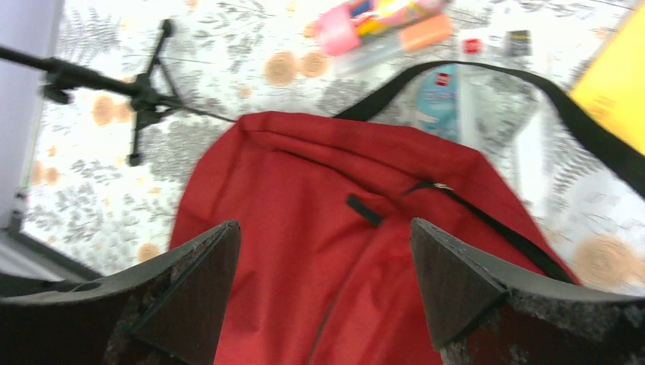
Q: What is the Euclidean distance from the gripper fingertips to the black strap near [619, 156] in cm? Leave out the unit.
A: 27.7
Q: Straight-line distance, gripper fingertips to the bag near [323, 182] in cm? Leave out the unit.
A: 17.2
